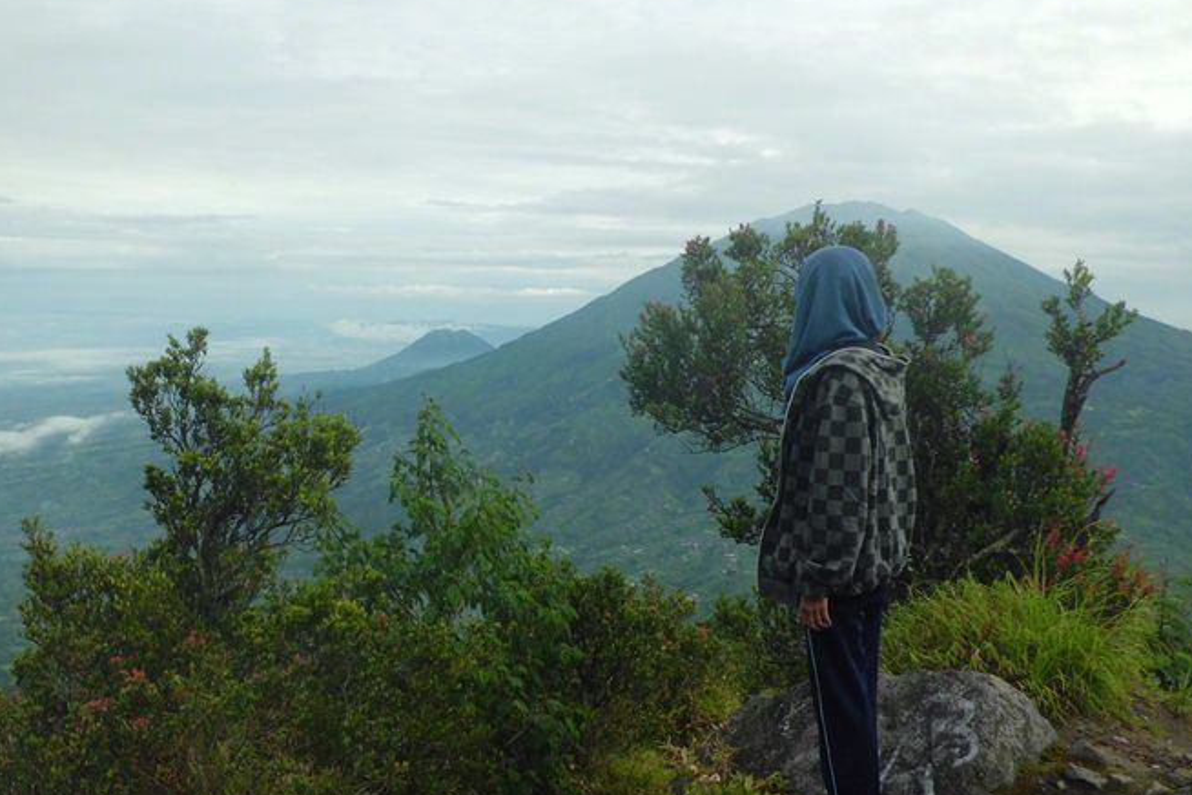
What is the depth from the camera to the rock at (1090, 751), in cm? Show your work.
Opposite edges: (1067, 744), (1113, 764)
Real span across the view ≈ 29.2 cm
Apparent span = √((1113 − 1067)² + (764 − 744)²) = 50 px
Focal length ≈ 890 px
Distance = focal length × real span ÷ apparent span = 890 × 29.2 ÷ 50 = 519.8 cm
